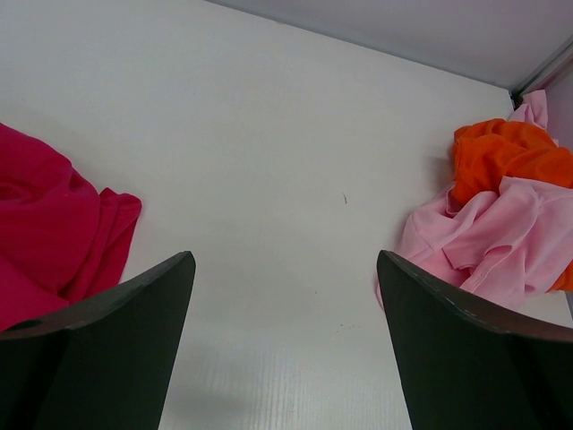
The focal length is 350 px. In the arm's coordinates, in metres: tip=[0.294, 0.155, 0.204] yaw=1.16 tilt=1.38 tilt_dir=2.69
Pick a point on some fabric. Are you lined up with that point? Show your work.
Fabric: pixel (66, 235)
Where the gripper would land if lowered vertically: (240, 337)
Error right in the picture ≈ -0.146 m
Error up in the picture ≈ 0.063 m
Picture right, in the arm's axes = (cos(yaw), sin(yaw)) = (cos(1.16), sin(1.16)) = (0.399, 0.917)
Picture up, in the arm's axes = (-sin(yaw), cos(yaw)) = (-0.917, 0.399)
Move = error right · picture right + error up · picture up = -0.146 · (0.399, 0.917) + 0.063 · (-0.917, 0.399) = (-0.116, -0.109) m
New position = tip + move = (0.294, 0.155) + (-0.116, -0.109) = (0.178, 0.046) m
Length of the move = √((-0.116)² + (-0.109)²) = 0.159 m
Lined up (within 0.02 m)? 0.159 ≥ 0.02, so no
